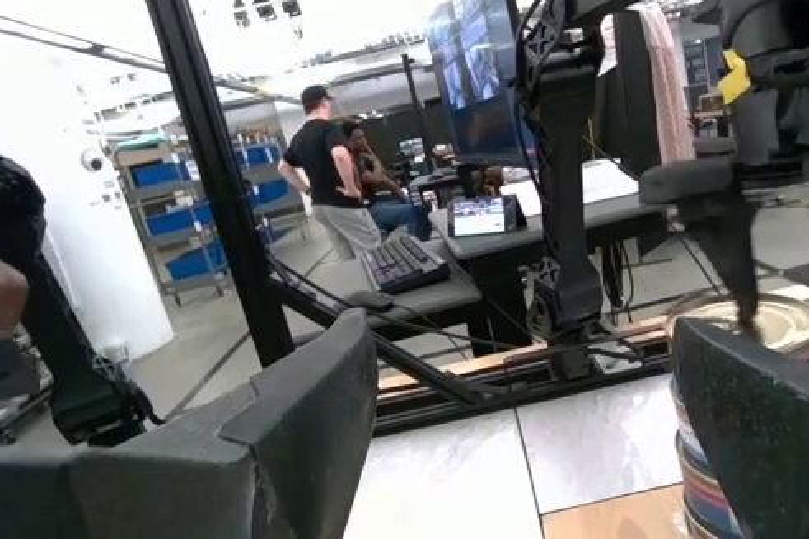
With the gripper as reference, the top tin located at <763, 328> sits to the right.
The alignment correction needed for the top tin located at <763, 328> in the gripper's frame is 151 mm right and 96 mm down.
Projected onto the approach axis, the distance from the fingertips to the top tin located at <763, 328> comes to 173 mm.
